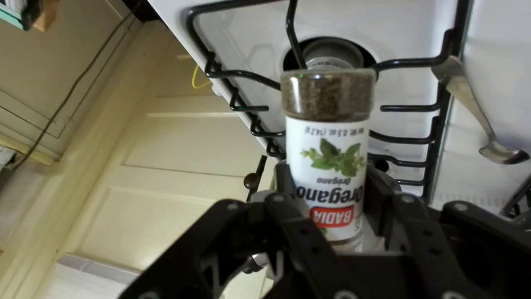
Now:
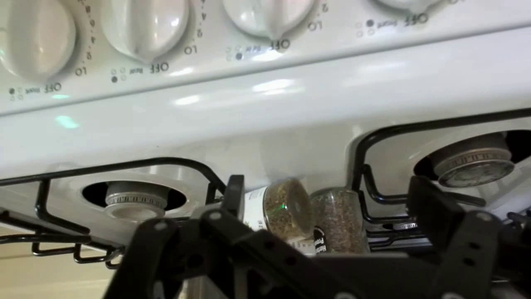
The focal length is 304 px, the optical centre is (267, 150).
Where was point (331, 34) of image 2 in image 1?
out of view
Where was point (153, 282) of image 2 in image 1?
on the gripper
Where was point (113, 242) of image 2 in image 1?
[272, 136]
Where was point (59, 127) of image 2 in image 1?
out of view
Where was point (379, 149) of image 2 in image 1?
out of view
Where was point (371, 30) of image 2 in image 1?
out of view
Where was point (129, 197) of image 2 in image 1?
[330, 62]
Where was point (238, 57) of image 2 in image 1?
out of view
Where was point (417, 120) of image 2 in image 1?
out of view
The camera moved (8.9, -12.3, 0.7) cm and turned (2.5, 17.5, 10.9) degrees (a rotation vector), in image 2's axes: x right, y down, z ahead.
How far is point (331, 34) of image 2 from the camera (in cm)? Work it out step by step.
Same point in image 1: out of view, so can't triangulate
Depth ≈ 16.0 cm
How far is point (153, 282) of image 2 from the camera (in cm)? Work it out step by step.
Same point in image 1: it moves with the camera, so can't triangulate
Depth ≈ 8.1 cm
